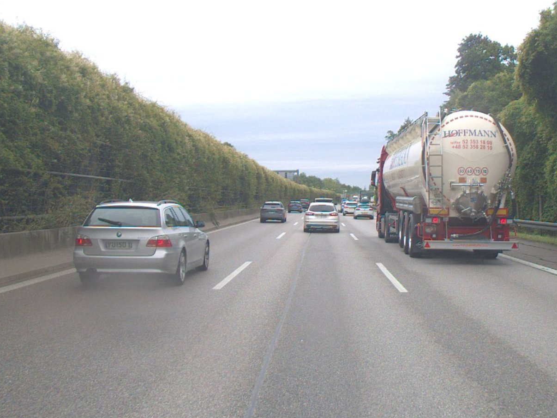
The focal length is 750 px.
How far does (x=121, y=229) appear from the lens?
11.5 metres

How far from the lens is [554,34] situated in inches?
1118

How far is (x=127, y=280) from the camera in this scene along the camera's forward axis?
11407mm

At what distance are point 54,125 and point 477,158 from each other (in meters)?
9.96

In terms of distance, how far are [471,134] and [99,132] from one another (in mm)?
10307

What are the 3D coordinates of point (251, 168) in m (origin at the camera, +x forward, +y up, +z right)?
(63.83, 3.27, -2.26)

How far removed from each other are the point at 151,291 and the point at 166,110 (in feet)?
66.4

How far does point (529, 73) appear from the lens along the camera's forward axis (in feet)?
100

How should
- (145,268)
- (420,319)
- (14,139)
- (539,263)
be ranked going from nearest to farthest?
(420,319) → (145,268) → (14,139) → (539,263)

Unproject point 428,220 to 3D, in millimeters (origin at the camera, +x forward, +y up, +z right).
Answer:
(19349, -296, 3946)

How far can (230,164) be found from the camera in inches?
1932

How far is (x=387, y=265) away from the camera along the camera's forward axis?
59.7 feet

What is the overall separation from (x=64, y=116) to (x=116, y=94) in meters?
5.17

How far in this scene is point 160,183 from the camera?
30.2 metres

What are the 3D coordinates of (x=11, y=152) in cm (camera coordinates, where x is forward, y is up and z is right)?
(1495, 105, -517)

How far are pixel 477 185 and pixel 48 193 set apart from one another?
10211mm

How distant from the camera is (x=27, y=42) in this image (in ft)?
56.1

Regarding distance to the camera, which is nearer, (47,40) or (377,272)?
(377,272)

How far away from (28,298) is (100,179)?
10748 mm

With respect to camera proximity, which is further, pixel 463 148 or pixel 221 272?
pixel 463 148

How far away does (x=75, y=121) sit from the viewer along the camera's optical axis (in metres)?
19.4

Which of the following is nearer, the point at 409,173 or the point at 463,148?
the point at 463,148

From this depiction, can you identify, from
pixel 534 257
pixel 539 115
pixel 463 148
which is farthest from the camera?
pixel 539 115
